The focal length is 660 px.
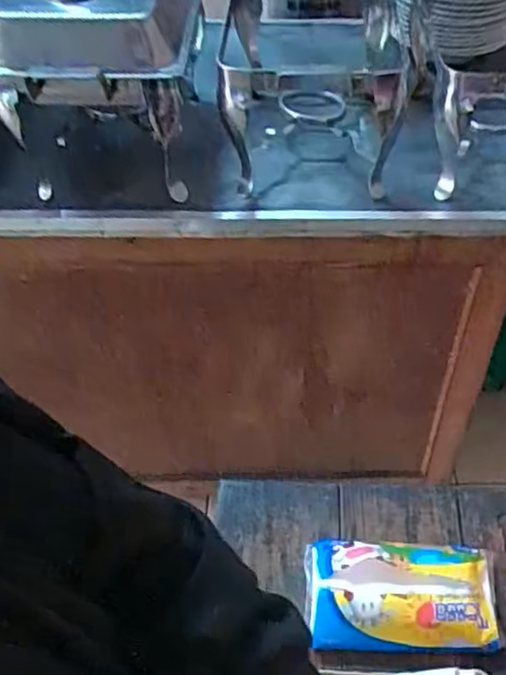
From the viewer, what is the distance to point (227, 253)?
974 mm

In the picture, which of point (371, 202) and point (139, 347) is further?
point (139, 347)

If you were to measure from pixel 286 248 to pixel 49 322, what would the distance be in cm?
41.2

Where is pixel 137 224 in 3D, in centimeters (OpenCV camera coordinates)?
(-15.3, -14.8, 94.6)

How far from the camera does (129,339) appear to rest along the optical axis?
113.1cm

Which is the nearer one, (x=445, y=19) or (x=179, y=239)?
(x=179, y=239)

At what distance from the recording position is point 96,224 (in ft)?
3.101

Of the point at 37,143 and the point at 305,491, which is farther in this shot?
the point at 37,143

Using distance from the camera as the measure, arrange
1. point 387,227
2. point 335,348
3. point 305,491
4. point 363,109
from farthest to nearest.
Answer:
point 335,348 → point 363,109 → point 387,227 → point 305,491

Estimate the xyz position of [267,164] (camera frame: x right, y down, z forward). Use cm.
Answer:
(2.4, -24.5, 100.0)

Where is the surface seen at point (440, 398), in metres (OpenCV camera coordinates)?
(0.358, 0.116, 1.229)

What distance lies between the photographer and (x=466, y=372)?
1.233 meters

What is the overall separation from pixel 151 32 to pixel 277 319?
44.0 cm

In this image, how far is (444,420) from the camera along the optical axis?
1.335m

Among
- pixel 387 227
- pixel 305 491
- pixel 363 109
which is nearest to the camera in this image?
pixel 305 491

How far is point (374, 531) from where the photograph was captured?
27.50 inches

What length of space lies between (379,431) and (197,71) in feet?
2.319

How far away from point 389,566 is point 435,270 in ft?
1.711

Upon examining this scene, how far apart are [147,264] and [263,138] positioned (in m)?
0.245

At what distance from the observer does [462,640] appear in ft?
1.886

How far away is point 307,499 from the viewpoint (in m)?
0.721

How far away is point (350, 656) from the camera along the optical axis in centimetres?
59.8

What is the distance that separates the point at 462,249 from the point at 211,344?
0.435 metres
